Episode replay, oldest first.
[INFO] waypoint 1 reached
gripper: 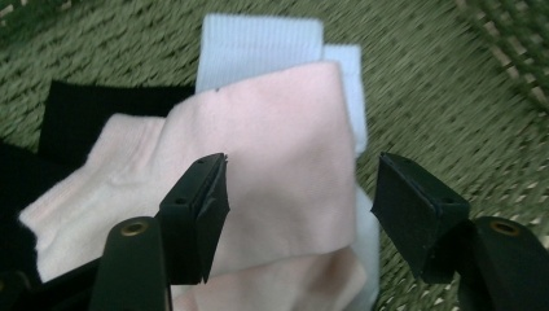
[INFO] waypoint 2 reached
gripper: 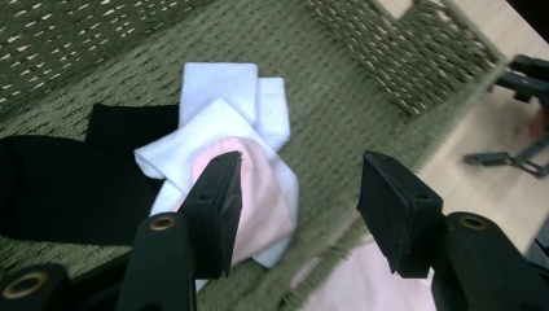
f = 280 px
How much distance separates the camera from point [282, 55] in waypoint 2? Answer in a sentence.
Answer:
The z-distance from the camera to point [282, 55] in waypoint 2 is 0.303 meters.
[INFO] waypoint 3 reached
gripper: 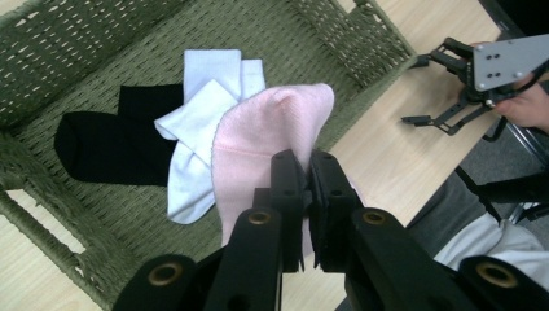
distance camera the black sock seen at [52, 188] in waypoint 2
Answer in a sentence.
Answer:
In camera coordinates, the black sock seen at [52, 188] in waypoint 2 has a depth of 0.218 meters.
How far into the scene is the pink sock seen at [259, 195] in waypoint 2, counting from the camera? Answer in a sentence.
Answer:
The camera is separated from the pink sock seen at [259, 195] in waypoint 2 by 0.220 meters.
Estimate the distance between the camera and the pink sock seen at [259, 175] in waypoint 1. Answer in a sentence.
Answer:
From where the picture was taken, the pink sock seen at [259, 175] in waypoint 1 is about 0.119 meters away.
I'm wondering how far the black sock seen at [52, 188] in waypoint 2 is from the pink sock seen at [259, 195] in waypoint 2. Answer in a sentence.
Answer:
Measured point to point, the pink sock seen at [259, 195] in waypoint 2 and the black sock seen at [52, 188] in waypoint 2 are 0.162 meters apart.
